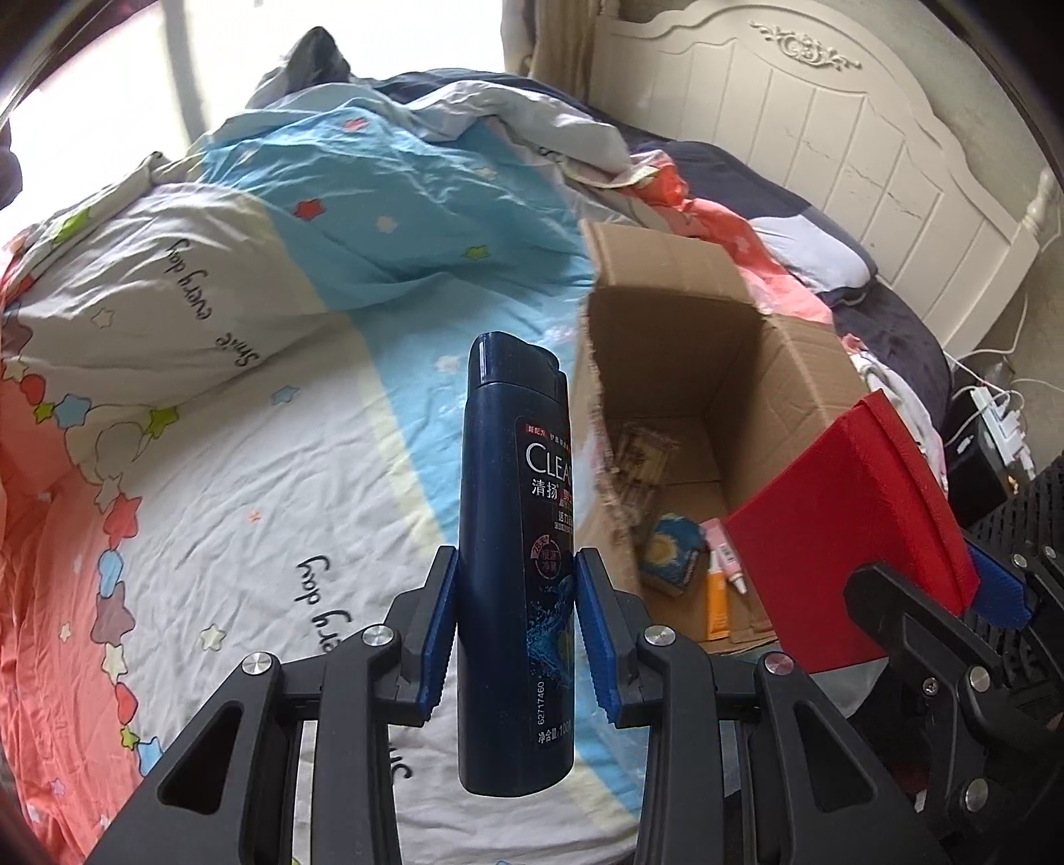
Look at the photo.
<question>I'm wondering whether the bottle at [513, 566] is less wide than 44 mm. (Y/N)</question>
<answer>Y</answer>
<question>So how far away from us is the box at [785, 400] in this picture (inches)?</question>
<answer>10.7 in</answer>
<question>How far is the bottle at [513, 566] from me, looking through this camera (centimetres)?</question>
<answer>10.0 cm</answer>
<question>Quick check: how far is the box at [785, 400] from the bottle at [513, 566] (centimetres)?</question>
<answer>28.3 cm</answer>
